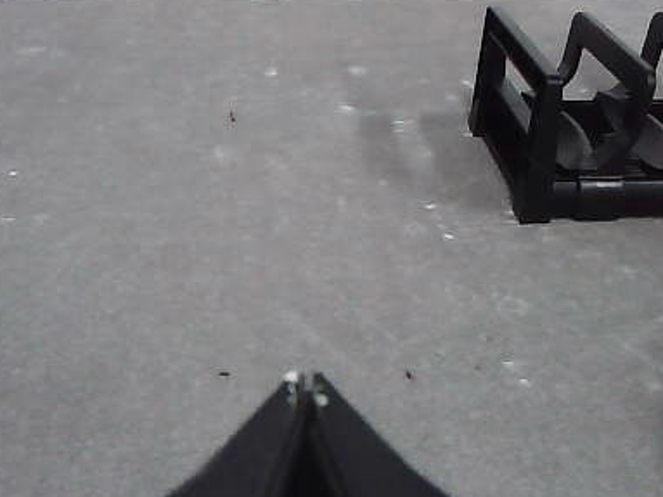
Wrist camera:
Query: What's the depth of the point at <314, 314> in this frame in millimetres? Roughly is fine.
Result: 339
Query: What's the depth of the point at <386, 350> in this frame in millimetres? Roughly is fine.
Result: 321
Query: What's the depth of the point at <203, 206> in this frame in millimetres? Roughly is fine.
Result: 413
Query: What's the depth of the point at <369, 220> in this frame in millimetres? Roughly is fine.
Result: 407
